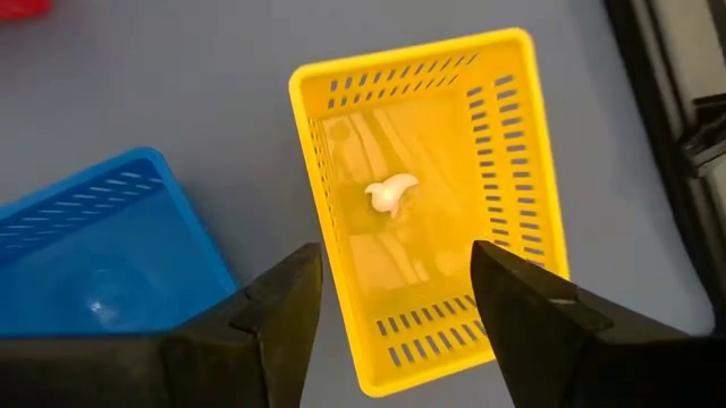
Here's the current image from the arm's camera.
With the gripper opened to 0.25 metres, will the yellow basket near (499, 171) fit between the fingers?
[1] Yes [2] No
[1] Yes
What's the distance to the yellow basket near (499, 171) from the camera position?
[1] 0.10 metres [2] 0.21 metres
[2] 0.21 metres
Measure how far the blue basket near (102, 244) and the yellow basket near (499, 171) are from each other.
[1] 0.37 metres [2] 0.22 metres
[2] 0.22 metres
